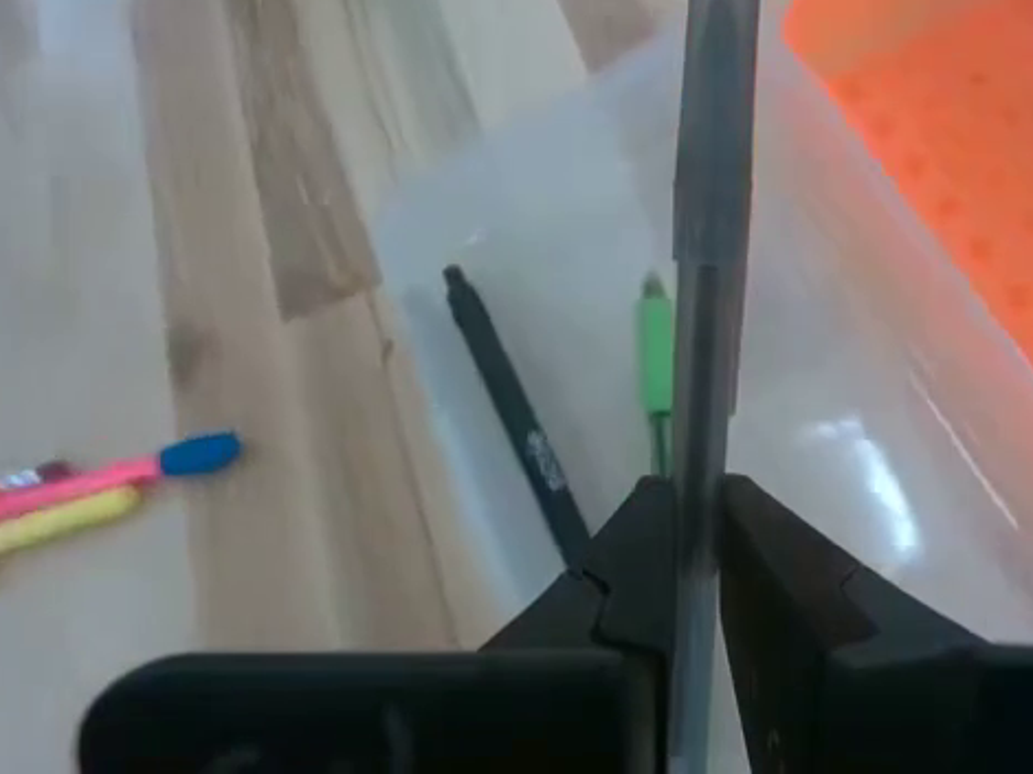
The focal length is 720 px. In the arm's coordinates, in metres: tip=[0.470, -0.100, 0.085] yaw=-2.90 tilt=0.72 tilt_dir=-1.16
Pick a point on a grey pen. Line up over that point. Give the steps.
Grey pen: at (715, 225)
Going straight down, the gripper lands at: (708, 566)
Error right in the picture ≈ 0.007 m
Error up in the picture ≈ 0.032 m
Picture right, in the arm's axes = (cos(yaw), sin(yaw)) = (cos(-2.90), sin(-2.90)) = (-0.971, -0.239)
Picture up, in the arm's axes = (-sin(yaw), cos(yaw)) = (0.239, -0.971)
Move = error right · picture right + error up · picture up = 0.007 · (-0.971, -0.239) + 0.032 · (0.239, -0.971) = (0.001, -0.033) m
Target = tip + move = (0.470, -0.100) + (0.001, -0.033) = (0.471, -0.133) m
Length of the move = √(0.001² + (-0.033)²) = 0.033 m
Lined up before moving (within 0.02 m)? 0.033 ≥ 0.02, so no
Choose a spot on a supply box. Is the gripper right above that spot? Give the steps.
Supply box: at (880, 478)
Going straight down, the gripper lands at: (708, 566)
Error right in the picture ≈ 0.048 m
Error up in the picture ≈ 0.022 m
Picture right, in the arm's axes = (cos(yaw), sin(yaw)) = (cos(-2.90), sin(-2.90)) = (-0.971, -0.239)
Picture up, in the arm's axes = (-sin(yaw), cos(yaw)) = (0.239, -0.971)
Move = error right · picture right + error up · picture up = 0.048 · (-0.971, -0.239) + 0.022 · (0.239, -0.971) = (-0.041, -0.033) m
Target = tip + move = (0.470, -0.100) + (-0.041, -0.033) = (0.429, -0.133) m
Length of the move = √((-0.041)² + (-0.033)²) = 0.053 m
Lined up (within 0.02 m)? 0.053 ≥ 0.02, so no
